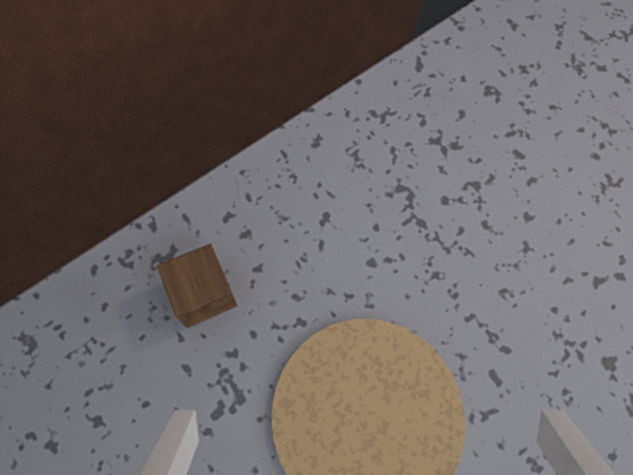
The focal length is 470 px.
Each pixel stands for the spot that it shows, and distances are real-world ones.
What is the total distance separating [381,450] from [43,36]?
557 millimetres

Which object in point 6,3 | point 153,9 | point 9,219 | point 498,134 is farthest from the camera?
point 9,219

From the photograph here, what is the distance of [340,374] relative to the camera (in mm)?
229

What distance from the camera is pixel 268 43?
2.609 ft

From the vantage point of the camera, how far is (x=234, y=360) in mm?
233

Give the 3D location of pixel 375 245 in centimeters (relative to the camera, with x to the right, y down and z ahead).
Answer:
(3.2, 0.4, 25.9)

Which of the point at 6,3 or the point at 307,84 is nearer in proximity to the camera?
the point at 6,3

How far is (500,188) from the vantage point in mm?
276

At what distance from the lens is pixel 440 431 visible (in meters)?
0.222

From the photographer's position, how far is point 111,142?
72.7cm

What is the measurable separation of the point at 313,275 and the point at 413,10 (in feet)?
3.152

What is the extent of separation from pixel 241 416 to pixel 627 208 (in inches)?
9.62

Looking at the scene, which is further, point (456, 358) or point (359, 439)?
point (456, 358)

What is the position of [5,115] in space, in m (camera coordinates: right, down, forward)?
(-0.375, -0.147, 0.571)

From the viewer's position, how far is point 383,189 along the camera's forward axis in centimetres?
27.2

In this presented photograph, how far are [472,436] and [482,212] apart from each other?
0.119 meters

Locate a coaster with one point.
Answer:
(367,405)

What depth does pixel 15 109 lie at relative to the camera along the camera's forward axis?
1.881 ft

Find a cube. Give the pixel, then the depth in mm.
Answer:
(197, 286), 218 mm
